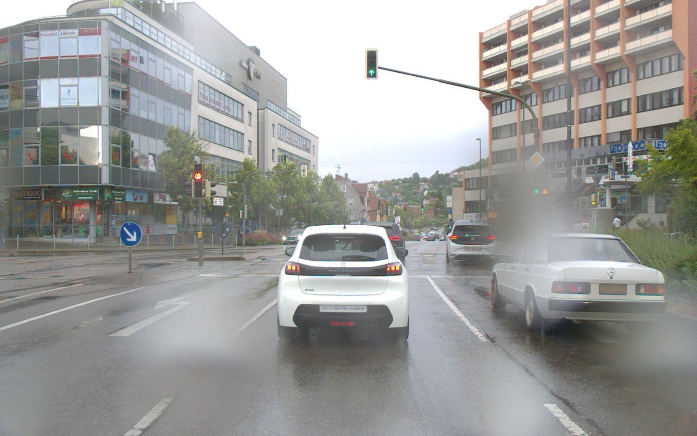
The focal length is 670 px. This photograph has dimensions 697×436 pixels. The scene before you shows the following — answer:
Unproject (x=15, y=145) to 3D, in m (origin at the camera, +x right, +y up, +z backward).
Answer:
(-30.68, 6.38, -62.17)

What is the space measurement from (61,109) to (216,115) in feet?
81.6

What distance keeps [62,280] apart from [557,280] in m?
12.1

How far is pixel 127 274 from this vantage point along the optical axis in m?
16.4

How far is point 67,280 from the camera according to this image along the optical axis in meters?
16.2

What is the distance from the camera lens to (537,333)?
893cm

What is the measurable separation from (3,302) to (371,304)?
7513 mm

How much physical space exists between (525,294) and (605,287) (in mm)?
1598

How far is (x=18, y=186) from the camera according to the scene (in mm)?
52995

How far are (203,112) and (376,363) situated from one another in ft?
219

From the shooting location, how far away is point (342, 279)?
7.94 meters

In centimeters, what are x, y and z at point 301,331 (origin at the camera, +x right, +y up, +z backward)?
(-58, -133, -829)

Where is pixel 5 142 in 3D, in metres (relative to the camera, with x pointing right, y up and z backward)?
(-31.89, 6.68, -62.76)

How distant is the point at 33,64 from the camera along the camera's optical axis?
52.2 m

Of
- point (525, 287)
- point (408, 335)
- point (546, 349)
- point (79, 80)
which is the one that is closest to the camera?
point (408, 335)

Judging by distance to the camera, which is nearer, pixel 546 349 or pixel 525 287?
pixel 546 349

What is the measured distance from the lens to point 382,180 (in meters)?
8.14

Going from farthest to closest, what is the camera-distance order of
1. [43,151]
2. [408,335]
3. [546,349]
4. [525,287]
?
[43,151] → [525,287] → [546,349] → [408,335]

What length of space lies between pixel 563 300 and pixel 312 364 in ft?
10.9

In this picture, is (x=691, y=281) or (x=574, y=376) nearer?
(x=574, y=376)

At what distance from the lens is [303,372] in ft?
25.6

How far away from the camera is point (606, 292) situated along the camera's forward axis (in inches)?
335
